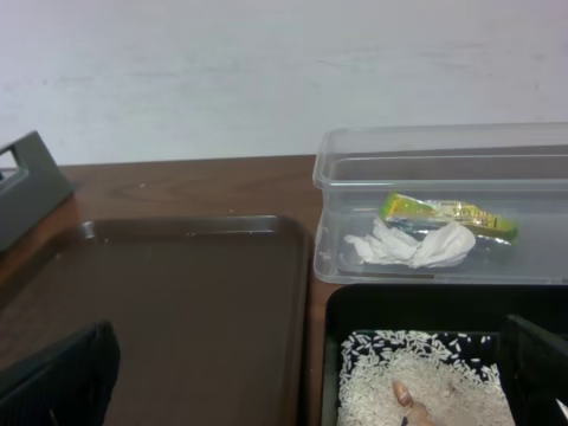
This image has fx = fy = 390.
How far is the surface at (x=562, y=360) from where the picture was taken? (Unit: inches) 2.8 inches, roughly.
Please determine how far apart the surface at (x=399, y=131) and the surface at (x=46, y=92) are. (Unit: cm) My estimate is 55.9 centimeters.
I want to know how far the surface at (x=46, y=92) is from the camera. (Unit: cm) The depth is 61.8 centimeters.
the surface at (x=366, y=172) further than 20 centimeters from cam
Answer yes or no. yes
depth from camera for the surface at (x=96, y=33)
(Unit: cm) Roughly 56.2 centimeters.
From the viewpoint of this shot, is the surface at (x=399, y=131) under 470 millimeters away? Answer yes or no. no
